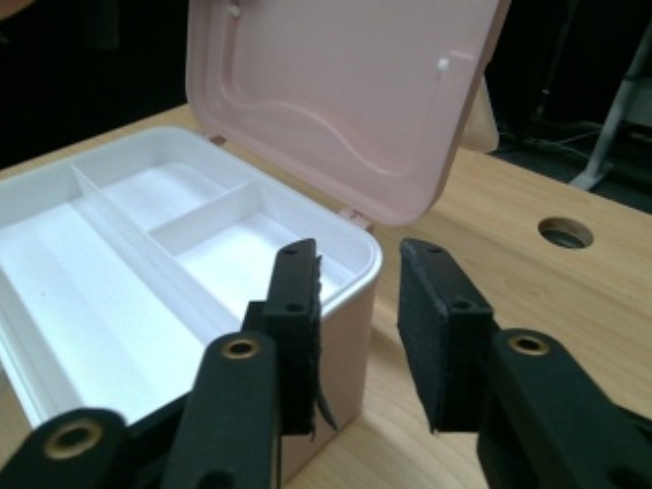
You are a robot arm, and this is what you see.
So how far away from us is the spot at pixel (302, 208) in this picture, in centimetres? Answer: About 25.1 centimetres
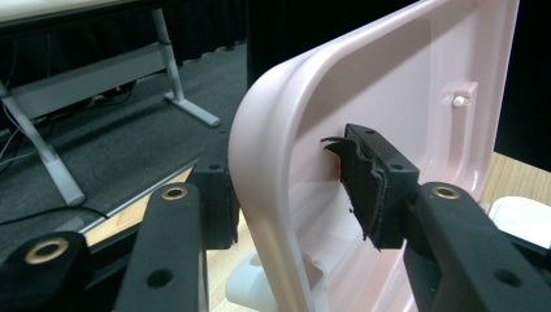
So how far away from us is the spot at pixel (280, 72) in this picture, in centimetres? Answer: About 8.2 centimetres
